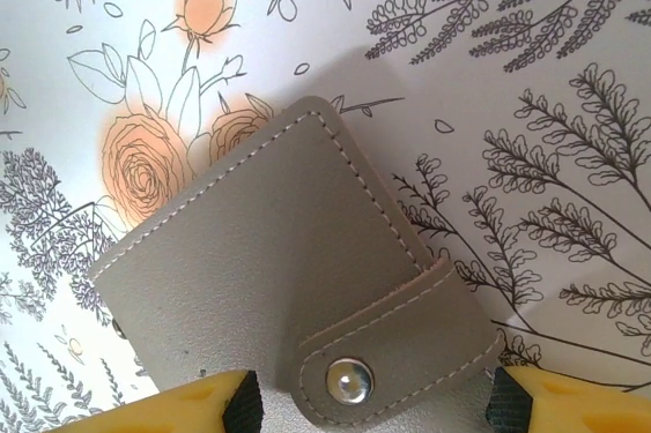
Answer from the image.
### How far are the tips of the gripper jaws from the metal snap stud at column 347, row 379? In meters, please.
0.009 meters

